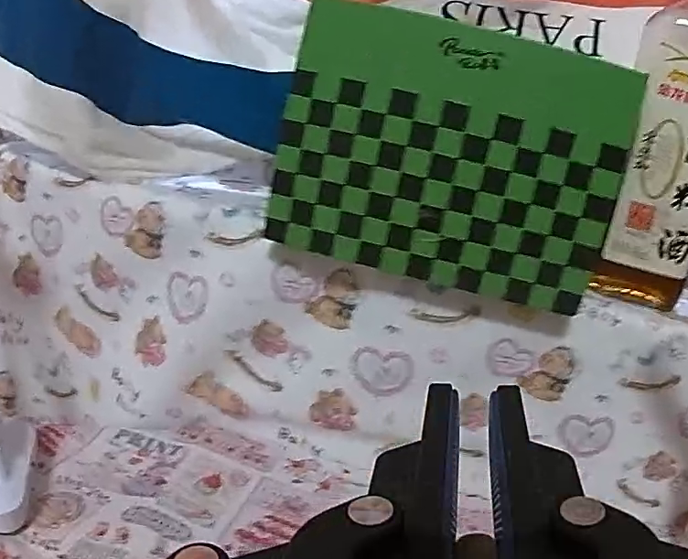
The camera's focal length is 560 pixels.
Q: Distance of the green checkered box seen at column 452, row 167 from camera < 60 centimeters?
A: yes
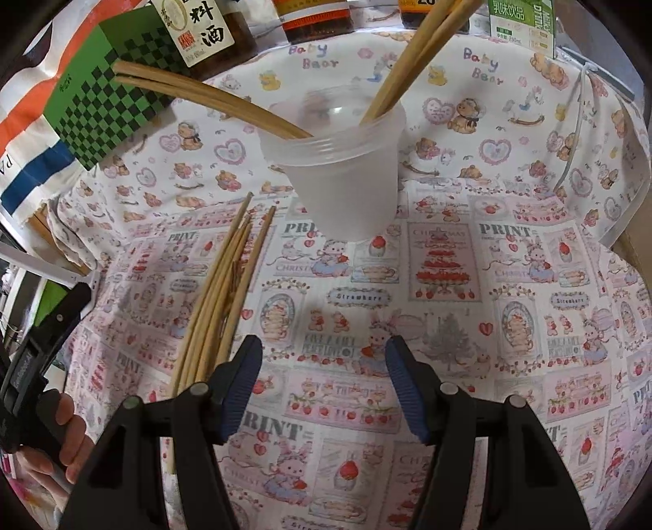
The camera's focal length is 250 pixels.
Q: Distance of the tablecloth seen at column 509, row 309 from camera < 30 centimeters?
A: yes
